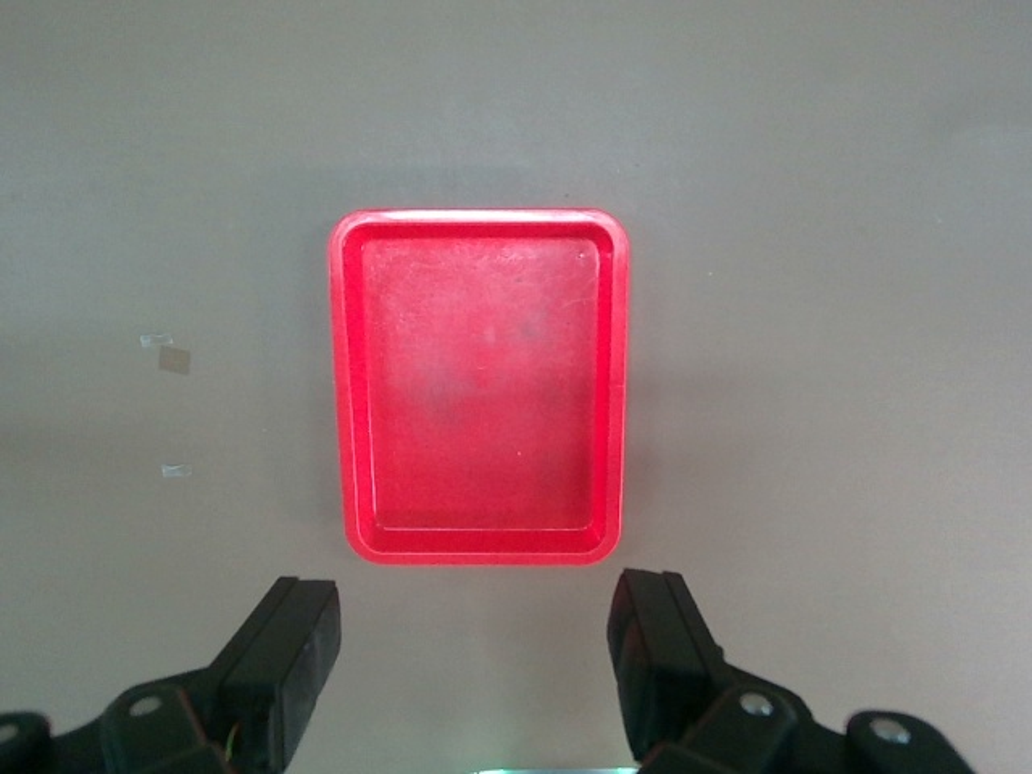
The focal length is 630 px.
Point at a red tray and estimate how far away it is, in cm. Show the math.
Position in the image: (481, 318)
Edge pixels: (478, 212), (478, 563)
Size in the image = 563 − 212 = 351 px
Actual size ≈ 33.0 cm
Distance = focal length × actual size / size in the image = 630 × 33.0 / 351 = 59.2 cm
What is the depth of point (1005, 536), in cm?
62.4
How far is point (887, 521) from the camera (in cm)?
62.2
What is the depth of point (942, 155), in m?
0.55
